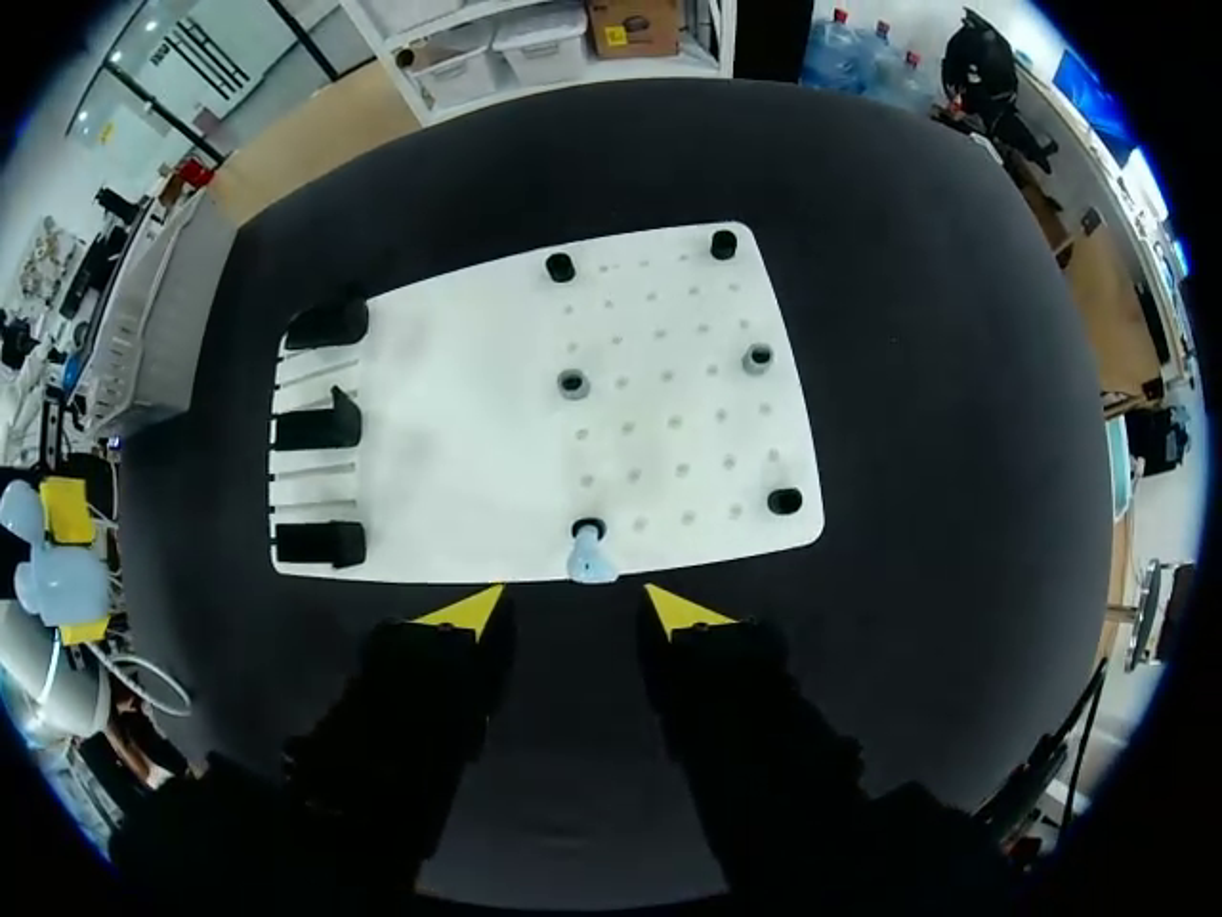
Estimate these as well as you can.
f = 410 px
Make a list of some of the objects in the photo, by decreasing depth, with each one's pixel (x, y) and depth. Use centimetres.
1. black cylindrical peg: [560, 266], 17.4 cm
2. white pegboard: [646, 384], 16.9 cm
3. black cylindrical peg: [724, 243], 16.4 cm
4. light blue plastic peg: [587, 564], 12.9 cm

